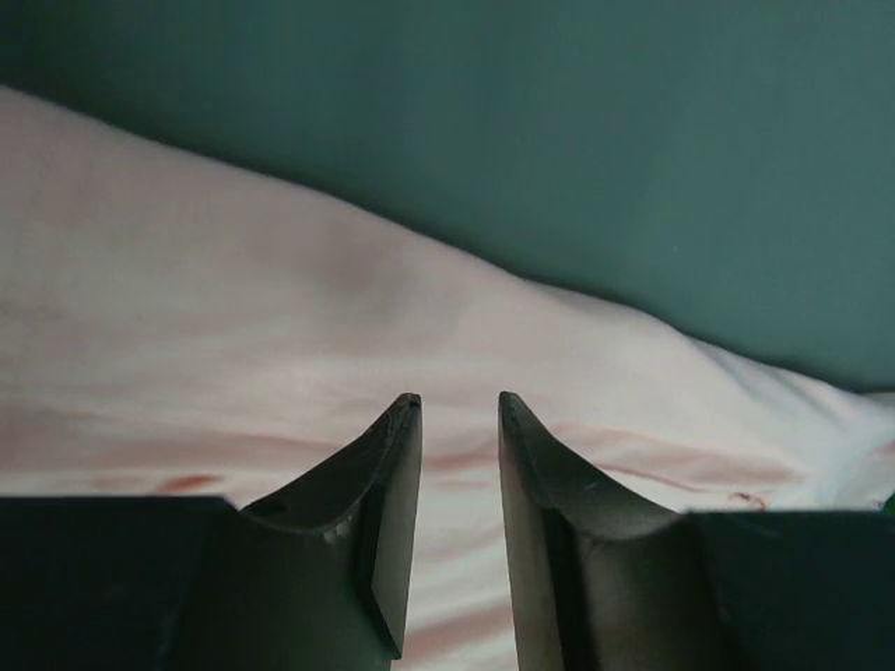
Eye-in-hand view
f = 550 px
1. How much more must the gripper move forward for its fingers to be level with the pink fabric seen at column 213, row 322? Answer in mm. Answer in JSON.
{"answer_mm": 18}
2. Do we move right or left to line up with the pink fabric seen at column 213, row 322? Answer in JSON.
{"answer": "left"}
